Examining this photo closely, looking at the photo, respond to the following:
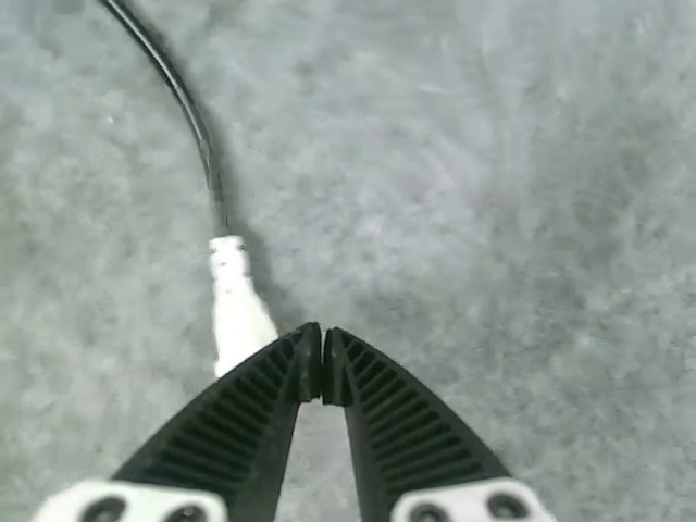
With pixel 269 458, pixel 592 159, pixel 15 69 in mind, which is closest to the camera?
pixel 269 458

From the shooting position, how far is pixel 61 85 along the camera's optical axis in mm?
125

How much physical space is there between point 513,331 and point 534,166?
5.1 centimetres

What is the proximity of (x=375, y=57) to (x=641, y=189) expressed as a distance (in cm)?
9.0

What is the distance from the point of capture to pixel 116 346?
5.53 inches

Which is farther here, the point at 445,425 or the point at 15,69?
the point at 15,69

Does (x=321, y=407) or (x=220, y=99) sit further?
(x=321, y=407)

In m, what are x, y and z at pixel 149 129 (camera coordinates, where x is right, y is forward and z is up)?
(-0.055, 0.130, 0.035)

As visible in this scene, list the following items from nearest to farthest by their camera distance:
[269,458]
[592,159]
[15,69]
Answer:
[269,458] → [15,69] → [592,159]

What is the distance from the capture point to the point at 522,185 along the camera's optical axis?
0.146m

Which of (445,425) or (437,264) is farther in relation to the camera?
(437,264)

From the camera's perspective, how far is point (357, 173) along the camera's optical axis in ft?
0.456

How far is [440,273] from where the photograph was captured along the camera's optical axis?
0.148 m

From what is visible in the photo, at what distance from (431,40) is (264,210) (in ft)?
0.214

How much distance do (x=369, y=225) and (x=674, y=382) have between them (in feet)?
0.390

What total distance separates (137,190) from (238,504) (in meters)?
0.090

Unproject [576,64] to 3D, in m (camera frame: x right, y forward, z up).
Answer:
(0.062, 0.140, 0.056)

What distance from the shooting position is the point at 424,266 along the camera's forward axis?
147mm

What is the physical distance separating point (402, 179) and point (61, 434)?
0.408 ft

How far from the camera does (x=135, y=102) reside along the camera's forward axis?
0.128 m

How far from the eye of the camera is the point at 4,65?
122 millimetres

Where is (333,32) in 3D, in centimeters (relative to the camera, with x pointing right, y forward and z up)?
(-0.7, 13.0, 6.1)

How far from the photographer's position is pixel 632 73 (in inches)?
5.63
